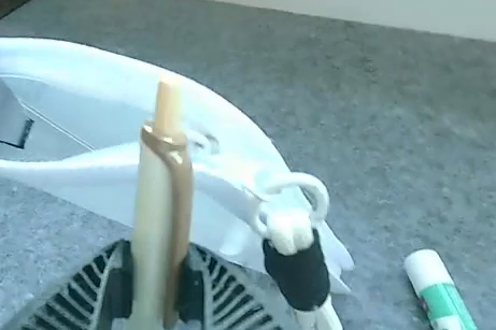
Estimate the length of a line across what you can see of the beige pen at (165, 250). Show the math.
Real size: about 1.4 cm
Edge pixels: (132, 247), (185, 253)
Apparent size = sqrt((185 - 132)^2 + (253 - 247)^2) = 53 px
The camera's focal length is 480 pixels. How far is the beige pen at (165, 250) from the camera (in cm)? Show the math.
Depth = focal length * real size / apparent size = 480 * 1.4 / 53 = 12.7 cm
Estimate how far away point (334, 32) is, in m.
0.498
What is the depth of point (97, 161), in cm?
17.1
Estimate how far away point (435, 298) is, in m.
0.262
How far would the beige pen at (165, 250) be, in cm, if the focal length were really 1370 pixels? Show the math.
Depth = focal length * real size / apparent size = 1370 * 1.4 / 53 = 36.2 cm
